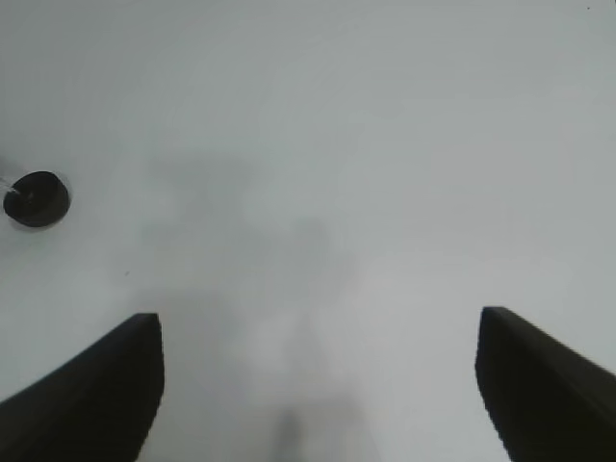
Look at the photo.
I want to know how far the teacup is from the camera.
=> About 387mm
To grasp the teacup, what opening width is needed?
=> About 46mm
